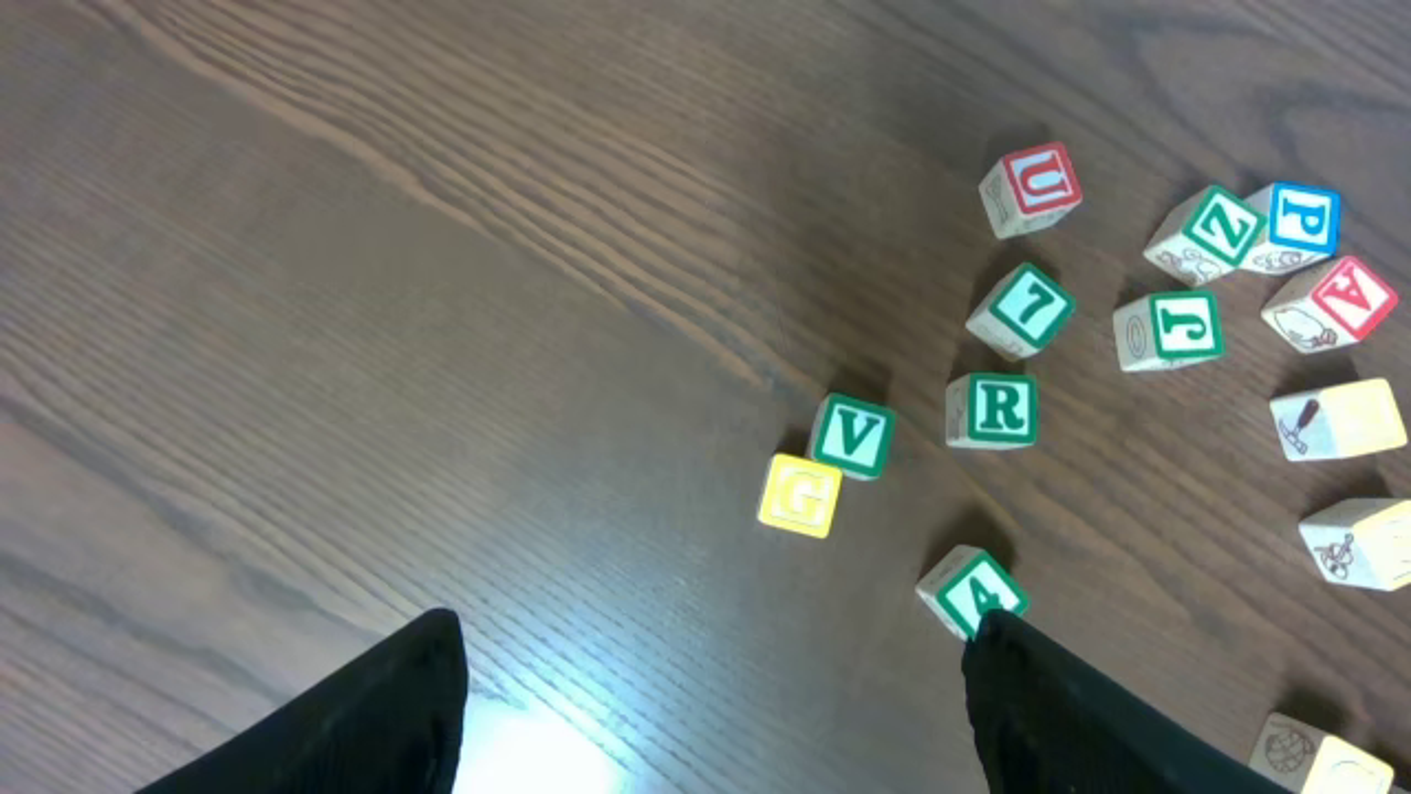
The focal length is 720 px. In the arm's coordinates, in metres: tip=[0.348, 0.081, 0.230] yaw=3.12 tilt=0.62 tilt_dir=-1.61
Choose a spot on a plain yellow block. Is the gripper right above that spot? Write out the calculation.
Plain yellow block: pixel (801, 484)
Spot straight below the gripper: (702, 553)
Gap right in the image ≈ 0.042 m
Gap up in the image ≈ 0.031 m
Image right, in the arm's axes = (cos(yaw), sin(yaw)) = (cos(3.12), sin(3.12)) = (-1.000, 0.022)
Image up, in the arm's axes = (-sin(yaw), cos(yaw)) = (-0.022, -1.000)
Move = gap right * image right + gap up * image up = 0.042 * (-1.000, 0.022) + 0.031 * (-0.022, -1.000) = (-0.043, -0.030) m
Target = tip + move = (0.348, 0.081) + (-0.043, -0.030) = (0.305, 0.051) m
Distance to move = sqrt((-0.043)^2 + (-0.030)^2) = 0.052 m
Lined up (within 0.02 m)? 0.052 >= 0.02, so no
